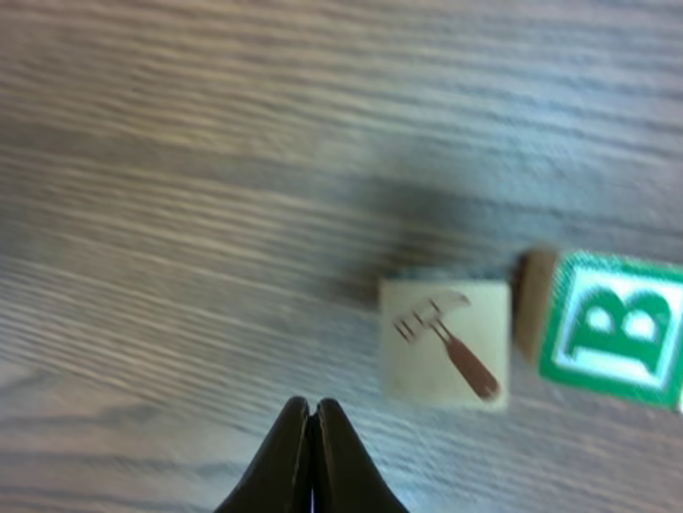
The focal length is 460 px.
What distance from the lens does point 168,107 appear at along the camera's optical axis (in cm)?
15.0

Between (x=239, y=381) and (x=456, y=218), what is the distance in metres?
0.087

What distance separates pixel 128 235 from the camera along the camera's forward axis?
0.511 feet

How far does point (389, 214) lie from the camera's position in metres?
0.140

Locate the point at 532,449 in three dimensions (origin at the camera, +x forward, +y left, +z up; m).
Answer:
(0.138, -0.055, -0.056)

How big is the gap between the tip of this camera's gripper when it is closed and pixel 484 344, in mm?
44

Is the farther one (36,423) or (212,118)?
(36,423)

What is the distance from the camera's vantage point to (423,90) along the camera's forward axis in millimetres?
136

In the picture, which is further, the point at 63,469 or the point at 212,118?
the point at 63,469

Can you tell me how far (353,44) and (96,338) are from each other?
0.133 meters

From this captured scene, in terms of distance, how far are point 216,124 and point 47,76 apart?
6.9cm

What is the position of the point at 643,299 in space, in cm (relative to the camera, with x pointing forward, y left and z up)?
(10.2, -6.4, -0.9)

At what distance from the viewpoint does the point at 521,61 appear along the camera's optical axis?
13.1cm

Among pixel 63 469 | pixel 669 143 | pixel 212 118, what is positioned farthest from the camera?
pixel 63 469

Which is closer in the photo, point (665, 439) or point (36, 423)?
point (665, 439)

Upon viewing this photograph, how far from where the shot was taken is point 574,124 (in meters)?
0.130

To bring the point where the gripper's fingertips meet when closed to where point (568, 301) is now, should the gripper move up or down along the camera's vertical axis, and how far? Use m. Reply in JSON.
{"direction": "up", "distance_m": 0.025}

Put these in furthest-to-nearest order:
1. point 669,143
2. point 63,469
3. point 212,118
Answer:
point 63,469, point 212,118, point 669,143

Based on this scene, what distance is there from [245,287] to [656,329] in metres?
0.109

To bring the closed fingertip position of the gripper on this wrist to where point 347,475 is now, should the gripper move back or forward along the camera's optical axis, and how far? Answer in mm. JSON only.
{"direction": "back", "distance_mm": 32}

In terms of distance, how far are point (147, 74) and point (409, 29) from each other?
0.283 ft

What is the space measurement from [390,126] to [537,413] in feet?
0.308

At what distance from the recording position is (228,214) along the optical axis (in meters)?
0.149

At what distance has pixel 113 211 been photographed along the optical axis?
156 mm

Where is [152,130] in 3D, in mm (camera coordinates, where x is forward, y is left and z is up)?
(151, 64, 43)

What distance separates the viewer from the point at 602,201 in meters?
0.130

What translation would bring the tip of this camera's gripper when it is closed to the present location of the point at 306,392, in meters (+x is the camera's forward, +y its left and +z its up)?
(0.054, 0.005, -0.009)
